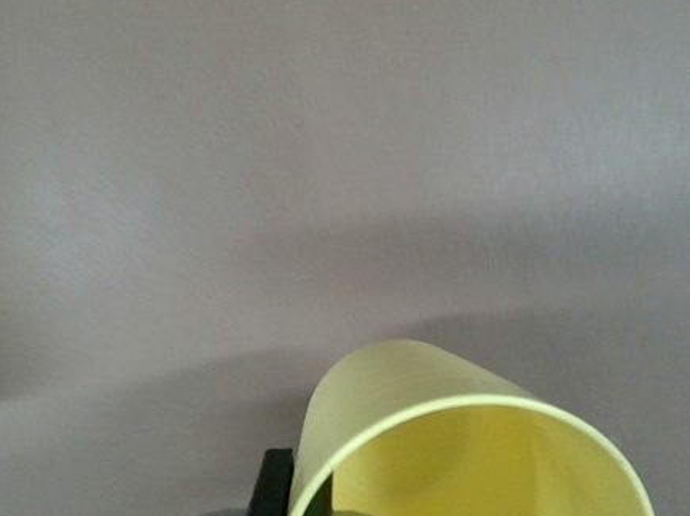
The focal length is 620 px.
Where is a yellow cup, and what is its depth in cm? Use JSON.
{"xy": [431, 445], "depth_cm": 22.1}
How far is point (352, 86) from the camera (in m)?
0.252
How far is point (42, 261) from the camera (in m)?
0.242
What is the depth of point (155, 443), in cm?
25.0
